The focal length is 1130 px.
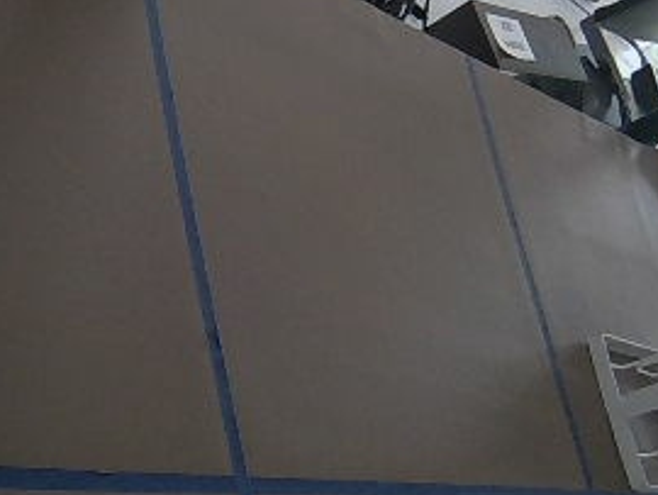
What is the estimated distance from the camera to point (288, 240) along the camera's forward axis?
2.344 feet

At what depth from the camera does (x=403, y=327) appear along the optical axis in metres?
0.777

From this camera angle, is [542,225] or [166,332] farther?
[542,225]

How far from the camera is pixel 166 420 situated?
1.856 ft

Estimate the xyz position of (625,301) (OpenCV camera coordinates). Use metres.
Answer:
(0.272, 0.051, 1.093)

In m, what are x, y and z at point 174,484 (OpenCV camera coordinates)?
(-0.076, 0.117, 0.553)

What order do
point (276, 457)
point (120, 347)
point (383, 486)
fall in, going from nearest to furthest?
point (120, 347)
point (276, 457)
point (383, 486)

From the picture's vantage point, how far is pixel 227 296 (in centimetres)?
64.5

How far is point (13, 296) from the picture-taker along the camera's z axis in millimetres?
520

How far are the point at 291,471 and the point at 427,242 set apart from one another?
0.902 ft

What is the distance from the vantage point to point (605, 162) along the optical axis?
1201mm

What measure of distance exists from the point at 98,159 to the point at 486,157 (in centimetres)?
46.0

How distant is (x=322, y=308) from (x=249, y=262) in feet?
0.213

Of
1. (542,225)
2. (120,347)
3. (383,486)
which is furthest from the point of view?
(542,225)

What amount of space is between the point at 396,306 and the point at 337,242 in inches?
2.49

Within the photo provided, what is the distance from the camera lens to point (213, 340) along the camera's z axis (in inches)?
24.40

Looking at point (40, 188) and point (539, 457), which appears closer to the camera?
point (40, 188)

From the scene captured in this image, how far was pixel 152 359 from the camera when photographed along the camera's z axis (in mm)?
576

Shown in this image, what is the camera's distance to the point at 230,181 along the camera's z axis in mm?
691

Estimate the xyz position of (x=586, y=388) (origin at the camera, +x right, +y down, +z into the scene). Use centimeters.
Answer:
(20.8, 11.6, 95.5)

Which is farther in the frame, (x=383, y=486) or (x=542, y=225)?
(x=542, y=225)

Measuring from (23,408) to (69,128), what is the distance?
0.557 feet

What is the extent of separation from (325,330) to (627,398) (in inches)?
14.23
